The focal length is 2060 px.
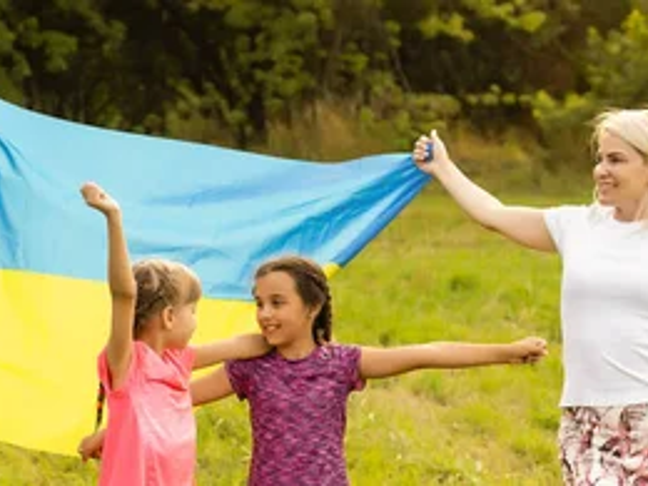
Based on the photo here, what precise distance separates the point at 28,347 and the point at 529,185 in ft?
55.4

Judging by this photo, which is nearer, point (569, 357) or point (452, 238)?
point (569, 357)

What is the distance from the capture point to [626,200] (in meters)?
5.50

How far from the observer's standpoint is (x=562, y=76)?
30567 mm

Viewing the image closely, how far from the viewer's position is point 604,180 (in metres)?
5.43

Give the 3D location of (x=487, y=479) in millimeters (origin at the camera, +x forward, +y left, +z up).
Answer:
(8403, -659, -958)

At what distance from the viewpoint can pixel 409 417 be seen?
9513mm

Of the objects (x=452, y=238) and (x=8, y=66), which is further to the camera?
(x=8, y=66)

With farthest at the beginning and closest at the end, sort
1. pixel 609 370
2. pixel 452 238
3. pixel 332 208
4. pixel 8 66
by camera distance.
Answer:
pixel 8 66 → pixel 452 238 → pixel 332 208 → pixel 609 370

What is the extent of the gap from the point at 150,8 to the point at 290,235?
21557mm

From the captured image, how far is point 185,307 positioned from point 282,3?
21.5 m

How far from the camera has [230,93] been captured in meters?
28.1

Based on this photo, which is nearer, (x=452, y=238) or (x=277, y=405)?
(x=277, y=405)

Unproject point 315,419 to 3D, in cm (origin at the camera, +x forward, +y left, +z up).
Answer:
(551, 2, -47)

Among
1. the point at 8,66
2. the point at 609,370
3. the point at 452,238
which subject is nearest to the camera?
the point at 609,370

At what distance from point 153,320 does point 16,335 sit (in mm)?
1157

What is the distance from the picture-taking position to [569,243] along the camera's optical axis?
18.3 ft

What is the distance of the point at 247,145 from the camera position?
88.9ft

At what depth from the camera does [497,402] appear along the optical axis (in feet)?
32.9

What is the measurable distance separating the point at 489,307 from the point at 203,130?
582 inches

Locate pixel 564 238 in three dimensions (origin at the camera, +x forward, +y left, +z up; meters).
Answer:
(5.64, -0.65, 0.01)

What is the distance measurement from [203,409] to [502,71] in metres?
21.8

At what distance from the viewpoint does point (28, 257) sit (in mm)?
6477
